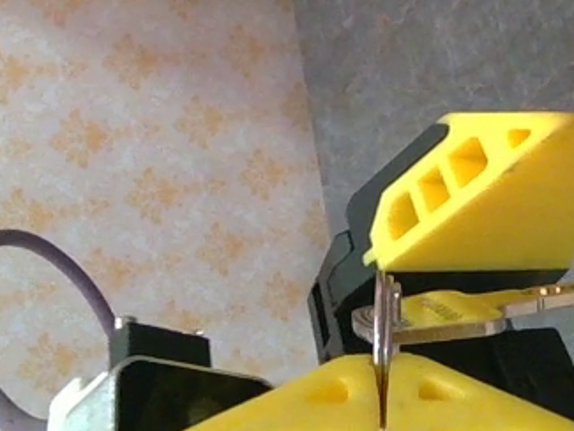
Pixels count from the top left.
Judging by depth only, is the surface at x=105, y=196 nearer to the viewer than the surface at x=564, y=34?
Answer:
No
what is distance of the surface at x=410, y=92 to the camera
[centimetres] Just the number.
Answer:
54.5
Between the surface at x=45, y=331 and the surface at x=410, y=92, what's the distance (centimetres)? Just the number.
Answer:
42.4
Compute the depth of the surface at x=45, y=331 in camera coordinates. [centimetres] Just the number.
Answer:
71.8
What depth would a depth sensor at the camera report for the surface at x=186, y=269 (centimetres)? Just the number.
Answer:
76.7
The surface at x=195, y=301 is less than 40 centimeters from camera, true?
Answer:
No
